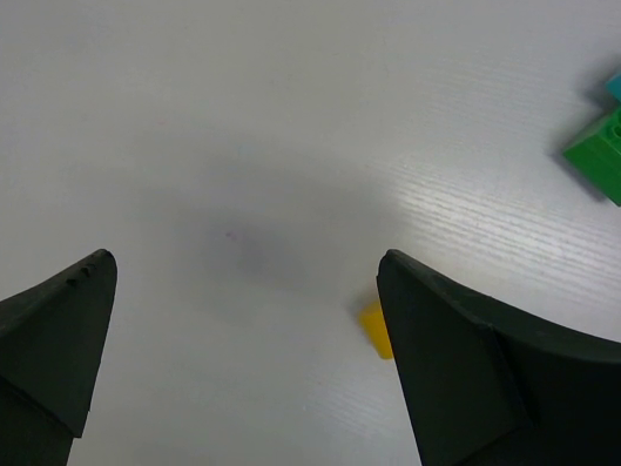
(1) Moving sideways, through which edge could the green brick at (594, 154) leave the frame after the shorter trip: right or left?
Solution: Right.
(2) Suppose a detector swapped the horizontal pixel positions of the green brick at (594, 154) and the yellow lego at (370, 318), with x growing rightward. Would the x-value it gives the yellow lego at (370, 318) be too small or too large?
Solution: Too large.
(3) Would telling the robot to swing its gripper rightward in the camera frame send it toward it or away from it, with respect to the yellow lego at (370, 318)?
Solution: Toward it.
